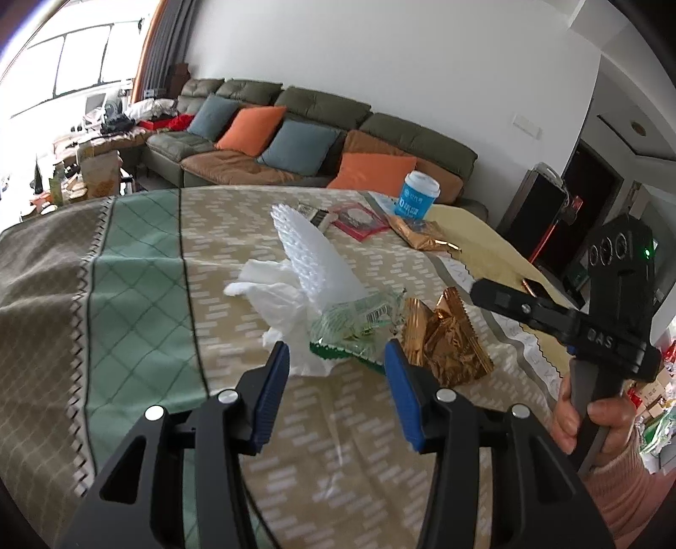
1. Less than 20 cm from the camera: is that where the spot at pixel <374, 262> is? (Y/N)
N.
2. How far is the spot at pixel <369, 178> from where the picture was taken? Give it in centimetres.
Approximately 116 cm.
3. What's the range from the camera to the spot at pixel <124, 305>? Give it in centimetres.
Approximately 13 cm.
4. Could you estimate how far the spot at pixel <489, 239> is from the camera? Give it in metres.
Approximately 0.47 m.
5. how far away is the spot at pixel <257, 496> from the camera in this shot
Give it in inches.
Approximately 3 in.
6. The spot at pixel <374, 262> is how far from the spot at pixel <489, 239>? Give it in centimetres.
Approximately 36 cm.
